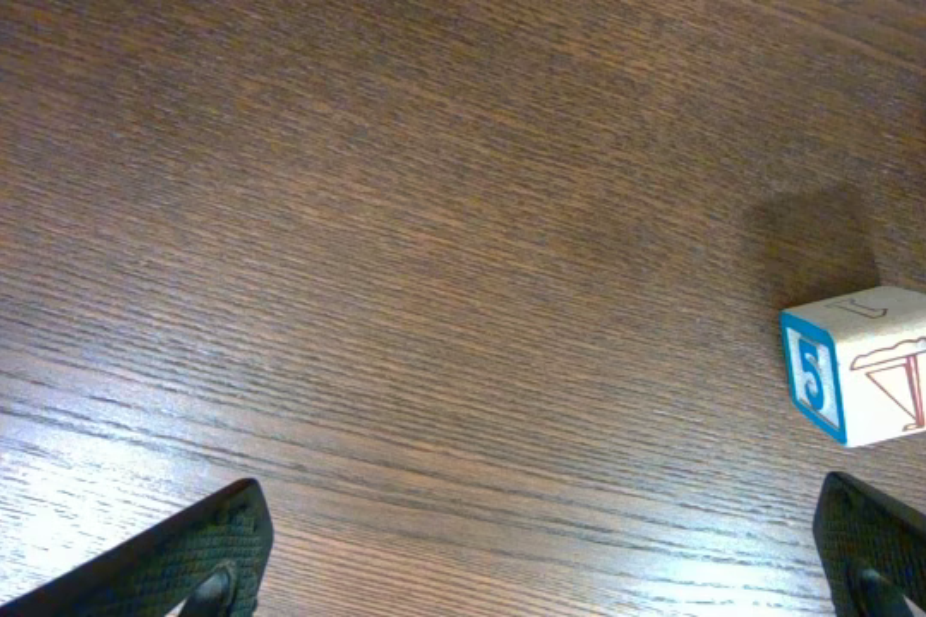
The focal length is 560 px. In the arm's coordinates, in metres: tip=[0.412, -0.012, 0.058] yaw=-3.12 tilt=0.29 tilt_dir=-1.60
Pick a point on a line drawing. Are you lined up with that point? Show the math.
Line drawing: pixel (890, 359)
Spot straight below the gripper: (540, 387)
Error right in the image ≈ 0.081 m
Error up in the image ≈ 0.016 m
Image right, in the arm's axes = (cos(yaw), sin(yaw)) = (cos(-3.12), sin(-3.12)) = (-1.000, -0.022)
Image up, in the arm's axes = (-sin(yaw), cos(yaw)) = (0.022, -1.000)
Move = error right × image right + error up × image up = 0.081 × (-1.000, -0.022) + 0.016 × (0.022, -1.000) = (-0.081, -0.018) m
Goal = tip + move = (0.412, -0.012) + (-0.081, -0.018) = (0.331, -0.030) m
Distance to move = √((-0.081)² + (-0.018)²) = 0.083 m
Lined up (within 0.02 m)? 0.083 ≥ 0.02, so no
